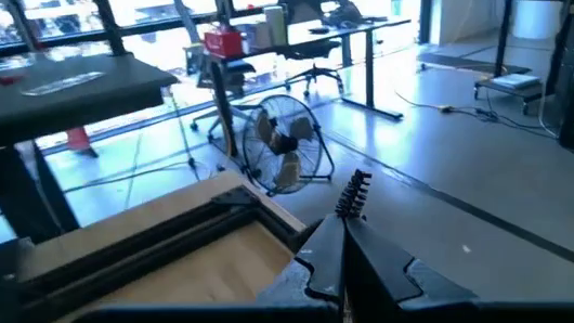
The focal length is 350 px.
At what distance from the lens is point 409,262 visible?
0.071 metres

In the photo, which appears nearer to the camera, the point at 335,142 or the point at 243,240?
the point at 243,240

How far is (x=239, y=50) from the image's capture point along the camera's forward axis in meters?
2.226

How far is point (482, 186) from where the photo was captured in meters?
1.976

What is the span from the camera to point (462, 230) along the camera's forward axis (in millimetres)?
1681

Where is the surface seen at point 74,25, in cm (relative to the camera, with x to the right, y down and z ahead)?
(-161.5, -103.6, 282.9)

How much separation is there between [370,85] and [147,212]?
284.0cm

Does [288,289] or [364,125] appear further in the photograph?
[364,125]

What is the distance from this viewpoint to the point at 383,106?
10.570 ft

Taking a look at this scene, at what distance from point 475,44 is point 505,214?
3815 millimetres

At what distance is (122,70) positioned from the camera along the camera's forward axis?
0.926 metres

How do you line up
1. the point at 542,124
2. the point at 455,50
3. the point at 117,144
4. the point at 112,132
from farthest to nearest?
the point at 455,50, the point at 112,132, the point at 117,144, the point at 542,124

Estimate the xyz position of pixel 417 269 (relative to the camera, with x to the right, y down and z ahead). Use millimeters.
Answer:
(26, 22, 68)

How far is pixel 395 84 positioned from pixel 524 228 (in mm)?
2409

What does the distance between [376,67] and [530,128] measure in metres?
2.185

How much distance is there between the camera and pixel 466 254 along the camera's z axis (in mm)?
1542

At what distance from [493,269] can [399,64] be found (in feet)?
11.377

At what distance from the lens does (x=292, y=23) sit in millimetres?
2990

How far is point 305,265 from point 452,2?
5571 mm

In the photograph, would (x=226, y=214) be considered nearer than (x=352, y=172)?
Yes

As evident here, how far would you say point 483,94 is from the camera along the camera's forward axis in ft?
10.575

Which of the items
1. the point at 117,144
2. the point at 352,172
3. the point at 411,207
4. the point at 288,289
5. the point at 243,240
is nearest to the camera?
the point at 288,289

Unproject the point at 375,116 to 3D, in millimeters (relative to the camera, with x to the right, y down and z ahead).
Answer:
(787, -397, 3086)
